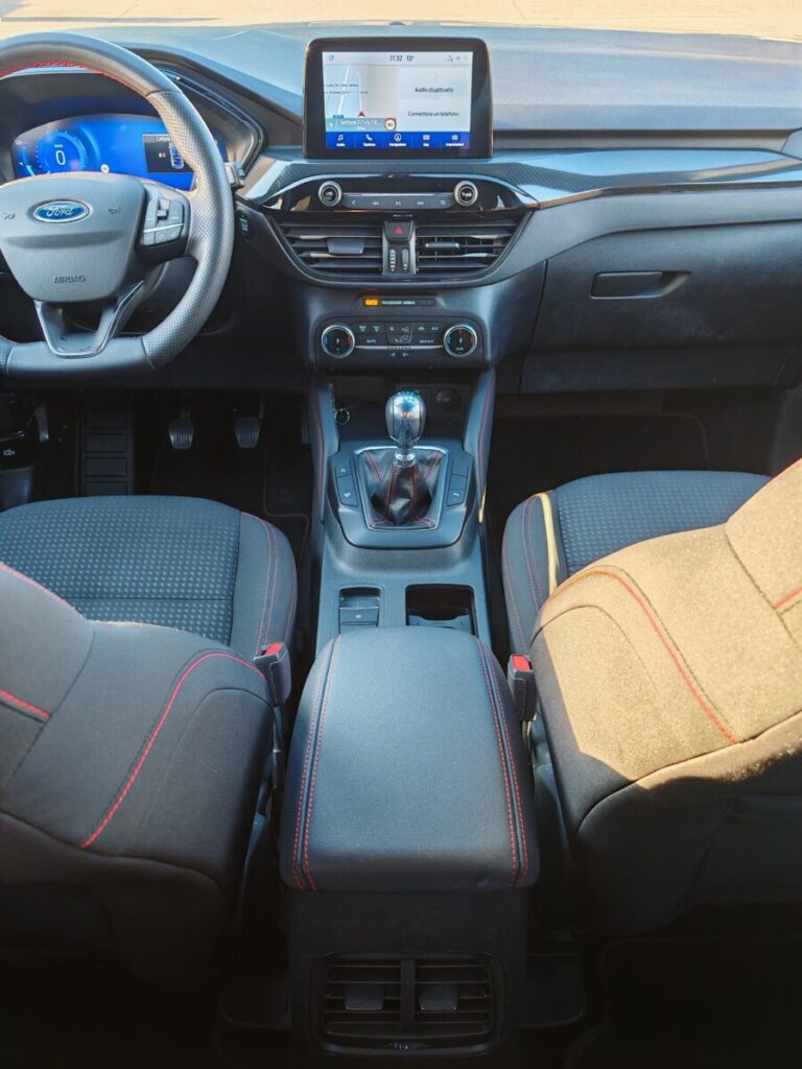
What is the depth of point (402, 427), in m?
1.000
